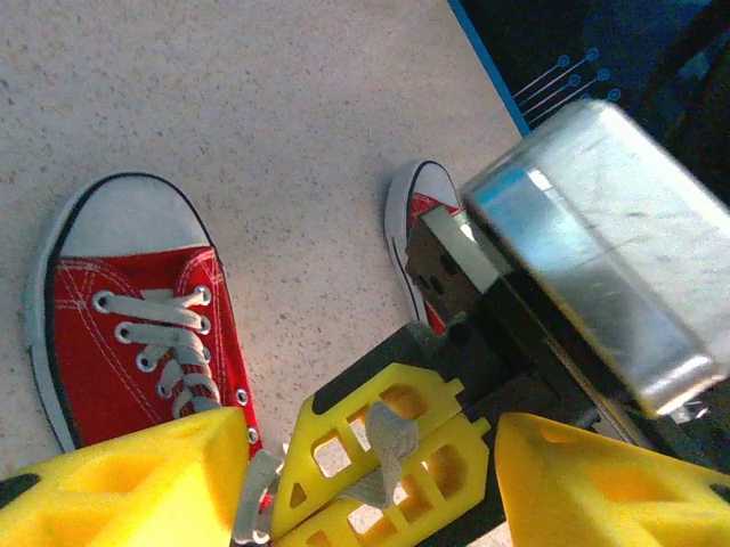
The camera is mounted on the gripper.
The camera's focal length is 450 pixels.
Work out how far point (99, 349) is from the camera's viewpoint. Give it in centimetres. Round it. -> approximately 19cm
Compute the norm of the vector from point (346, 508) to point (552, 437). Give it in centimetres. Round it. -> approximately 6cm
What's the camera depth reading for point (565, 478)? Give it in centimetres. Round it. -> approximately 6cm
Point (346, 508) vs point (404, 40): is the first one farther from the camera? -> no
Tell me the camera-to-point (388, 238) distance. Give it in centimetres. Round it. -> approximately 39cm
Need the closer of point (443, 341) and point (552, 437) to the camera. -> point (552, 437)
